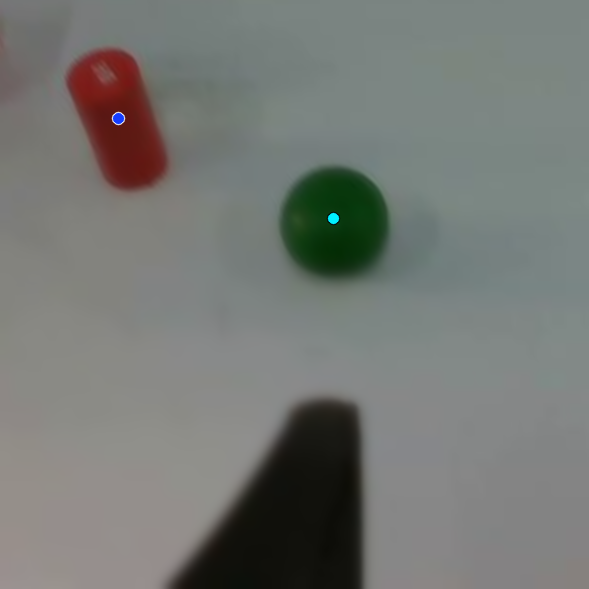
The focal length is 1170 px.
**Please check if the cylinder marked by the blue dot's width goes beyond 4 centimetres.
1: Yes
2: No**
2

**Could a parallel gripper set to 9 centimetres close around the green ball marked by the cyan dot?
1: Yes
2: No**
1

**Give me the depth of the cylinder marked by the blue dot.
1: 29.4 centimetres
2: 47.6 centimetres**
2

